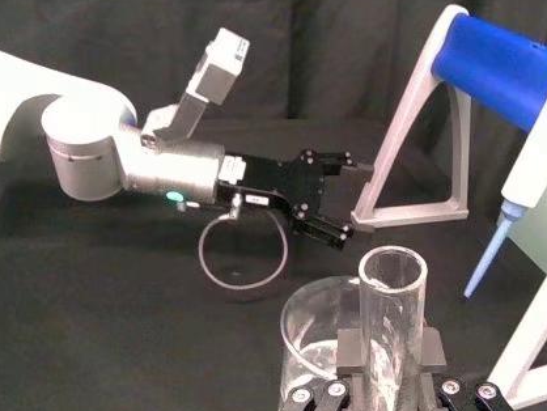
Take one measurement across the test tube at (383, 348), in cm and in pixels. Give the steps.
Actual span ≈ 1.6 cm
Edges: (361, 348), (422, 348)
Apparent span = 422 - 361 = 61 px
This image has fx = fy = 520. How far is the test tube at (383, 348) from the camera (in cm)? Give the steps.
Depth = focal length × actual span / apparent span = 520 × 1.6 / 61 = 13.6 cm
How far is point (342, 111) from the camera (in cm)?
97.2
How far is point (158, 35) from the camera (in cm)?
81.2
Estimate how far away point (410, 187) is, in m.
0.766
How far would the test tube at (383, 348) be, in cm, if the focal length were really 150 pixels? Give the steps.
Depth = focal length × actual span / apparent span = 150 × 1.6 / 61 = 3.9 cm
